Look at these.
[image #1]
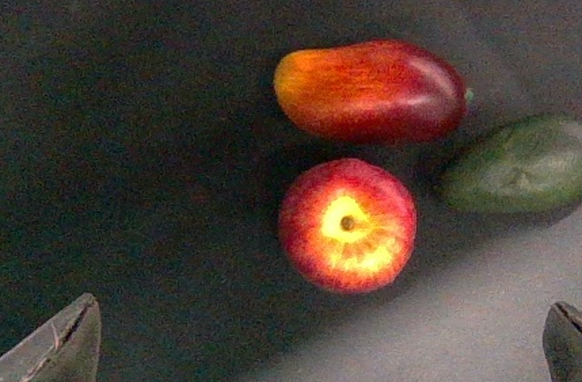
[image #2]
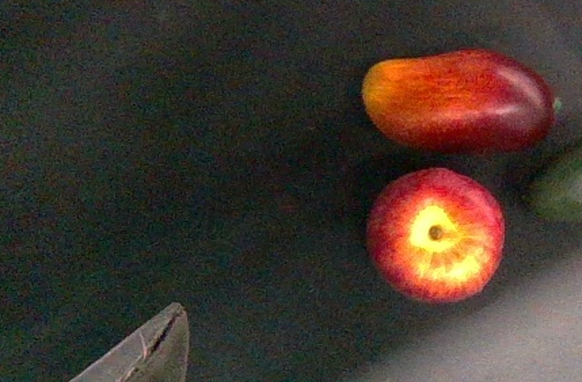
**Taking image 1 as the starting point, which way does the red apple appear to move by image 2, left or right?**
right

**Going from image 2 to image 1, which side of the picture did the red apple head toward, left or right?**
left

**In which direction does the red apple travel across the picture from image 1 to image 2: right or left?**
right

